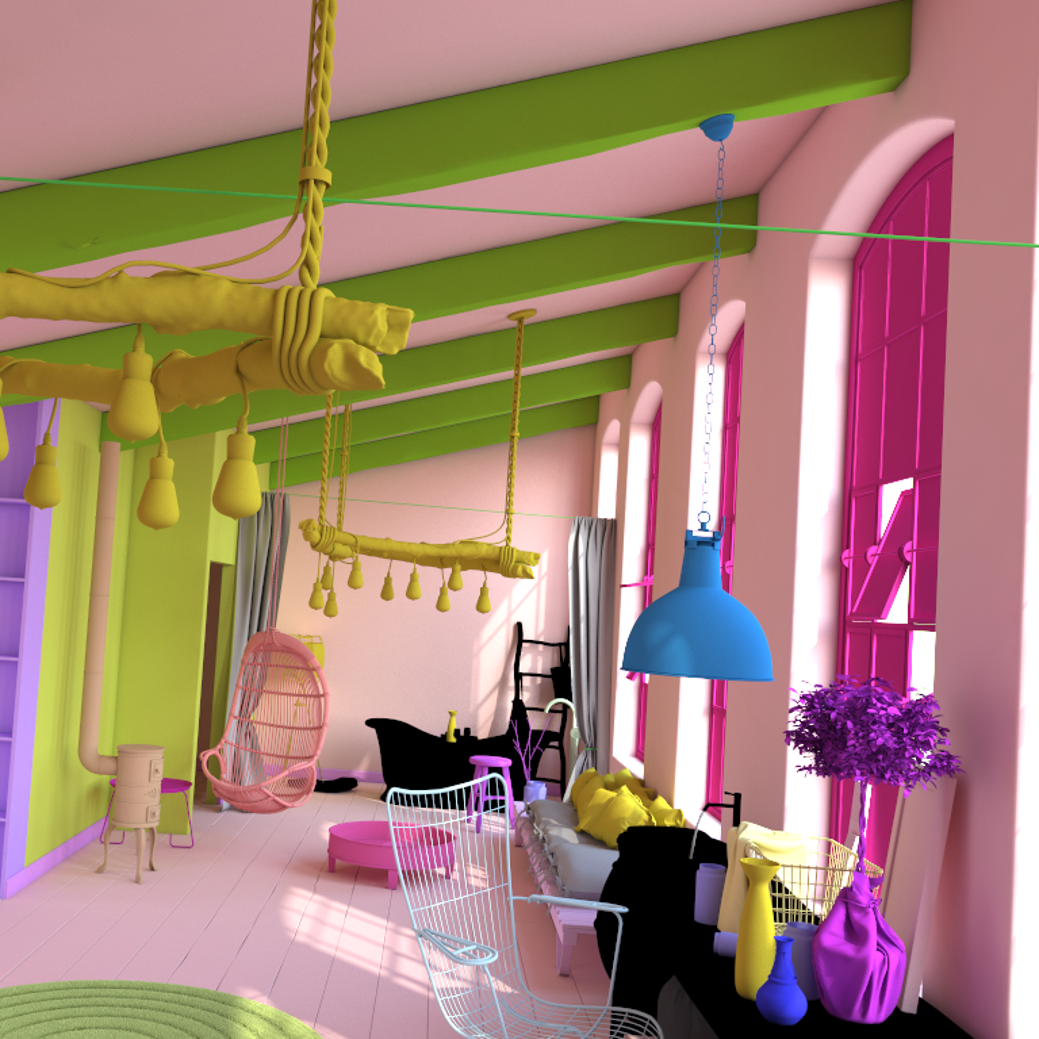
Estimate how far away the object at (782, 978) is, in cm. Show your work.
Endpoints: (775, 936), (794, 1024)
True size ~ 24.5 cm
Size in pixels = sqrt((794 - 775)**2 + (1024 - 936)**2) = 90 px
Focal length ~ 1200 px
Depth = focal length * true size / size in pixels = 1200 * 24.5 / 90 = 326.7 cm
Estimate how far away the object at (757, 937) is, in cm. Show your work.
Endpoints: (760, 858), (753, 1000)
True size ~ 41.0 cm
Size in pixels = sqrt((760 - 753)**2 + (1000 - 858)**2) = 142 px
Depth = focal length * true size / size in pixels = 1200 * 41.0 / 142 = 346.5 cm
